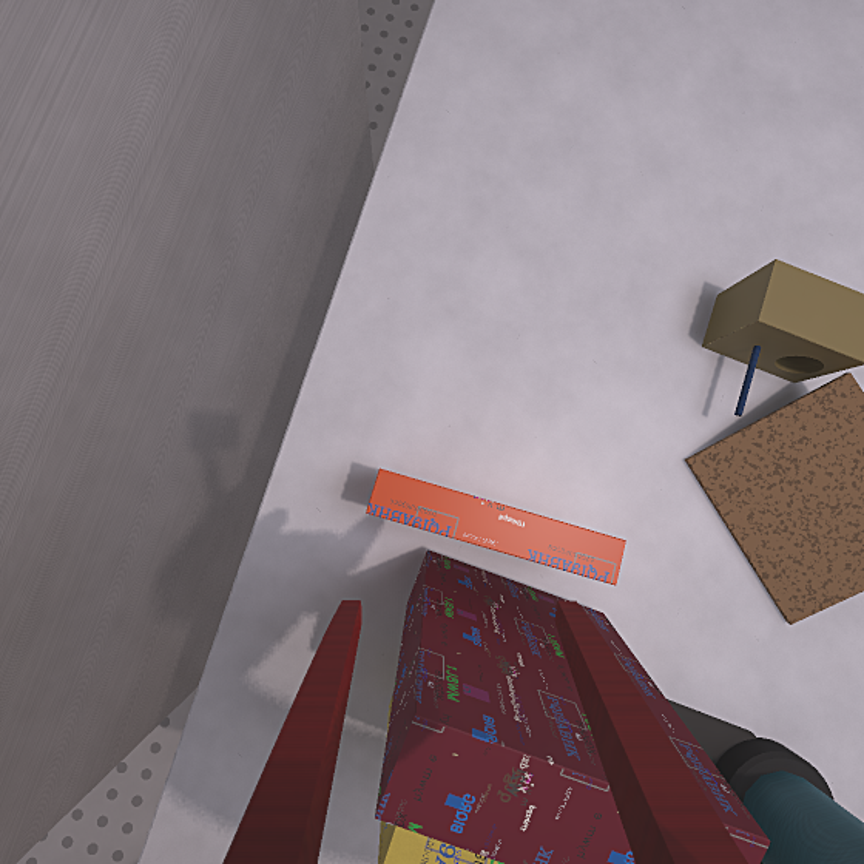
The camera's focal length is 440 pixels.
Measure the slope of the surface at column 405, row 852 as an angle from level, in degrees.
0
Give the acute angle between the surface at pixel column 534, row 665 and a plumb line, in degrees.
13
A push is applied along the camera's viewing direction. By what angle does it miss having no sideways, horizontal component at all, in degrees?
8
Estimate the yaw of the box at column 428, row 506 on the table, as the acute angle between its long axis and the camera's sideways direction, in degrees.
16
